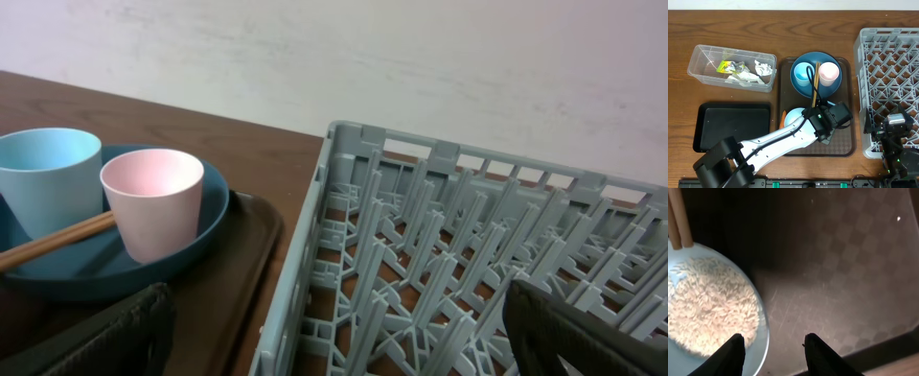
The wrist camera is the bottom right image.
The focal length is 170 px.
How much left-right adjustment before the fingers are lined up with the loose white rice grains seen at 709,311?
Close to 51 millimeters left.

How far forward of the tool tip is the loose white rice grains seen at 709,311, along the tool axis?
43 millimeters.

